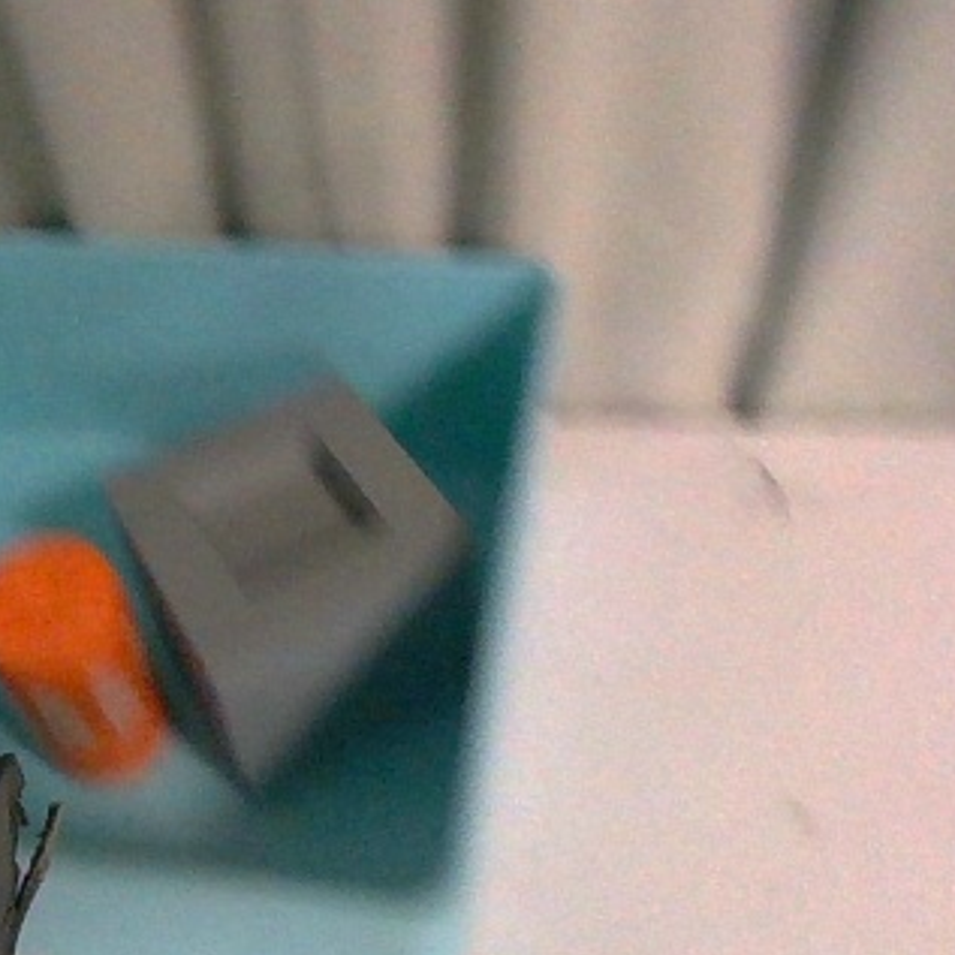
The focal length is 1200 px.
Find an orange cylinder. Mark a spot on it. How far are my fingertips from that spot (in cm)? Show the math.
Where the fingertips would meet: at (457, 762), depth ≈ 10.0 cm
Orange cylinder: at (43, 613), depth ≈ 34.5 cm
Ahead = object depth - fingertip depth = 34.5 - 10.0 = 24.5 cm
Right of the fingertips ≈ -10.0 cm
Down from the fingertips ≈ 1.2 cm
Total distance = √(ahead² + right² + down²) = √(24.5² + (-10.0)² + 1.2²) = 26.5 cm
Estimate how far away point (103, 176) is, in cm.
42.7
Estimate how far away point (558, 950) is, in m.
0.359
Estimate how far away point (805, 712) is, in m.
0.407
